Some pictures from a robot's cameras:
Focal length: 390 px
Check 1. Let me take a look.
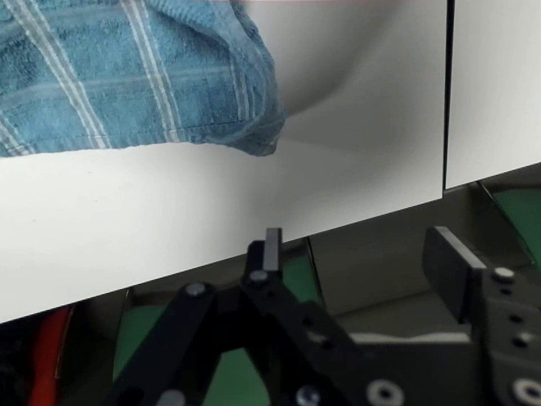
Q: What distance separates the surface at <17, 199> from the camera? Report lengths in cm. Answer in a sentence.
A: Measured from the camera, the surface at <17, 199> is 33.8 centimeters away.
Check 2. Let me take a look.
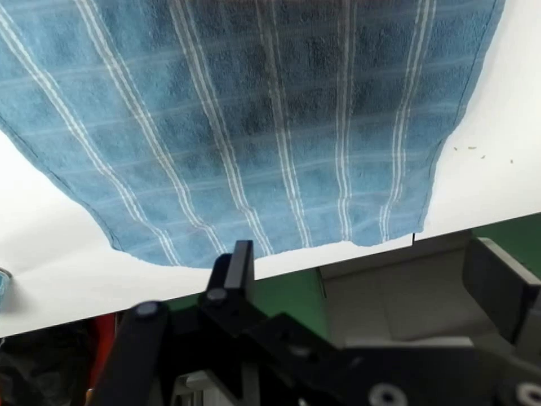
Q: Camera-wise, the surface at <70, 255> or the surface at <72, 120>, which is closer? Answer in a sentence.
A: In the comparison between the surface at <70, 255> and the surface at <72, 120>, the closer to the camera is the surface at <72, 120>.
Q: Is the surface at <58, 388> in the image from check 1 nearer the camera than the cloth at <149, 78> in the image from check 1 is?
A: No
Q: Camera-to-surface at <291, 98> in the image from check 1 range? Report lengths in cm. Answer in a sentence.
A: Relative to the camera, the surface at <291, 98> in the image from check 1 sits at a depth of 29.4 centimeters.
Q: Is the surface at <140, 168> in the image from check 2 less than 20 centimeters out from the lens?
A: No
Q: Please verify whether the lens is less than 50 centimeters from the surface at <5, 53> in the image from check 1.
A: Yes
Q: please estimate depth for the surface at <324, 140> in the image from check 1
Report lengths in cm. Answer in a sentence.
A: The z-distance from the camera to the surface at <324, 140> in the image from check 1 is 32.6 centimeters.
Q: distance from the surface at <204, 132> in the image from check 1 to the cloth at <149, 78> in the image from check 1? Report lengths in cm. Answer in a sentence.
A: The distance separating the surface at <204, 132> in the image from check 1 and the cloth at <149, 78> in the image from check 1 is roughly 5.7 centimeters.
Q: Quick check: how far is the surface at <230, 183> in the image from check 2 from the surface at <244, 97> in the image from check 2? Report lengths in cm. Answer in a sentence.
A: The surface at <230, 183> in the image from check 2 and the surface at <244, 97> in the image from check 2 are 10.9 centimeters apart.
